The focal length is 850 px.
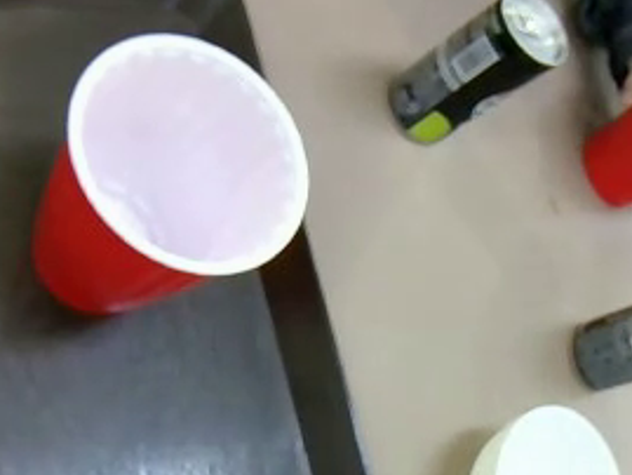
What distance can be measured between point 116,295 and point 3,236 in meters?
0.07

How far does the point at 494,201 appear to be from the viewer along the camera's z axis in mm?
611

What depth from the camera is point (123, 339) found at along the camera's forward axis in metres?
0.40

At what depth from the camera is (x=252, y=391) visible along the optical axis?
43.3 cm

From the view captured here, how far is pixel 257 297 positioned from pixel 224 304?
2.0cm

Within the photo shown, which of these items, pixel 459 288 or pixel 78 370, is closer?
pixel 78 370

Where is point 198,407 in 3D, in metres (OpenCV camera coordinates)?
(-0.058, 0.083, 0.412)

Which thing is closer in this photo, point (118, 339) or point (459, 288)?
point (118, 339)

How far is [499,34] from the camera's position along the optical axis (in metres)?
0.48

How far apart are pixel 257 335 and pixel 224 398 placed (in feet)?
0.13

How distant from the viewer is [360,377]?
48.1cm

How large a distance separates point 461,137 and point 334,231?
15.2 cm

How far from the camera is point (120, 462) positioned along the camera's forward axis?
37.9 centimetres

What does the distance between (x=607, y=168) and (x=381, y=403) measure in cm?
30.9

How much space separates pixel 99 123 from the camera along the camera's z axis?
0.35 meters

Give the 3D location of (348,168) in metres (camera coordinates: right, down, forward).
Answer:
(0.021, -0.044, 0.538)

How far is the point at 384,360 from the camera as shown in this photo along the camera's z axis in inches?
19.65

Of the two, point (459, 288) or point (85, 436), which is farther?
point (459, 288)

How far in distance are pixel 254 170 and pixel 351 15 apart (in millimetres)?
265

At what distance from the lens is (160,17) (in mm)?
481

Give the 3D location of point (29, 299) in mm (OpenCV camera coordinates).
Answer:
(-133, 26, 381)
